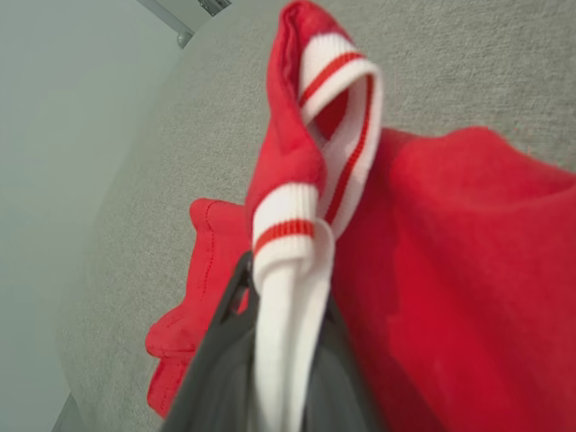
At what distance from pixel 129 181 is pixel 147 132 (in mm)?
64

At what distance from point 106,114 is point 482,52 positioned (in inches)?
34.47

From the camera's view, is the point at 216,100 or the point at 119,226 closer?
the point at 216,100

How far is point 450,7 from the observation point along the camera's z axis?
21.4 centimetres

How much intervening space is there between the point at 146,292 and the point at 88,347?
105 mm

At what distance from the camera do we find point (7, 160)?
0.718 metres

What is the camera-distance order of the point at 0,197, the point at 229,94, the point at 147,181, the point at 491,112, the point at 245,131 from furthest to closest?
the point at 0,197 → the point at 147,181 → the point at 229,94 → the point at 245,131 → the point at 491,112

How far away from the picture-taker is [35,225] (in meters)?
0.743

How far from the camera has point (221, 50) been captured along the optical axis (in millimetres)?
402

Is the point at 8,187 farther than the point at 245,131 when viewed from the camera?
Yes

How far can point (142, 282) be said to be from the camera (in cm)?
32.8

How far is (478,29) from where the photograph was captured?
0.195 metres

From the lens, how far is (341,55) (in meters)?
0.097

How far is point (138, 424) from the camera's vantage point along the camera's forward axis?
0.872ft

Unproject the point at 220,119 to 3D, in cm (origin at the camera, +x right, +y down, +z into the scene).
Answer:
(-5.6, -8.0, 33.9)

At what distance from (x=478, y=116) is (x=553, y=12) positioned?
52mm

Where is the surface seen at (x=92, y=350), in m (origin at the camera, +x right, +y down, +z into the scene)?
(-0.177, 0.122, 0.359)
